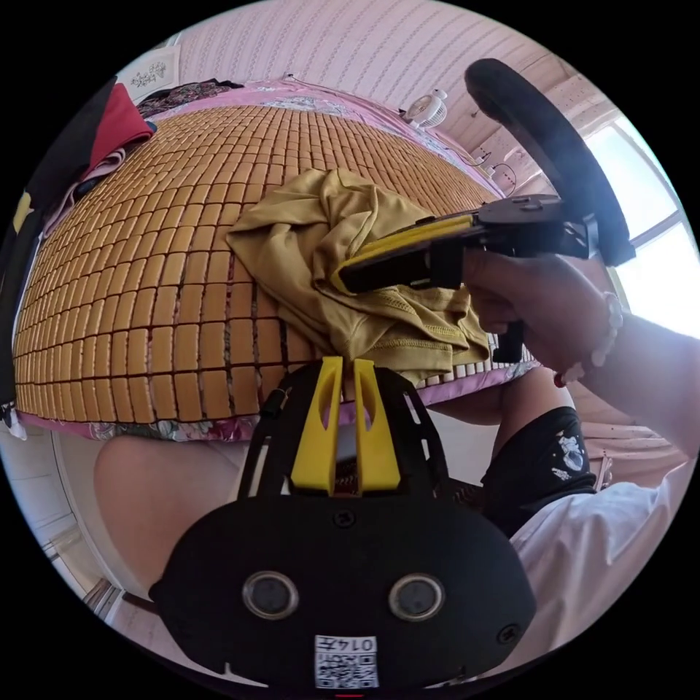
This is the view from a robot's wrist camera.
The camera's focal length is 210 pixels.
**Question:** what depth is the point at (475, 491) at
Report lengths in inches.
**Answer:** Its depth is about 11.7 inches.

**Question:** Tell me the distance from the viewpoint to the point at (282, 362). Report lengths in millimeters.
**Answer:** It's about 173 millimeters away.

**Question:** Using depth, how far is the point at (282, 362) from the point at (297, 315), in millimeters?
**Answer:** Close to 44 millimeters.

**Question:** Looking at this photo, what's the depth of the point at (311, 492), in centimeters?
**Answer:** Its depth is about 5.9 centimeters.

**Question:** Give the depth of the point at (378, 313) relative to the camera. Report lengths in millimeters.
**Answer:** Roughly 175 millimeters from the viewpoint.

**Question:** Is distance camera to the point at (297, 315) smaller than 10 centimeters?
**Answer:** Nope.

